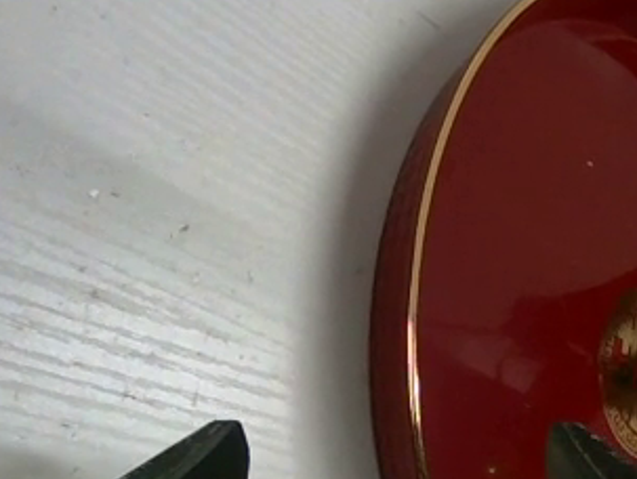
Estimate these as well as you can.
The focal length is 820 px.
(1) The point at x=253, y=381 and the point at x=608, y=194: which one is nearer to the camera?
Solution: the point at x=253, y=381
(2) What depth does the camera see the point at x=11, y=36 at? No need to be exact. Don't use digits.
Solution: seven inches
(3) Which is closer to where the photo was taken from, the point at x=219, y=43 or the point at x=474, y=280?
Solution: the point at x=219, y=43
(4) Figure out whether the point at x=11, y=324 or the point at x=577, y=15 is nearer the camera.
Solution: the point at x=11, y=324
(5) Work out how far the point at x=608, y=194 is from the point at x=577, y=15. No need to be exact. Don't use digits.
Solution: three inches
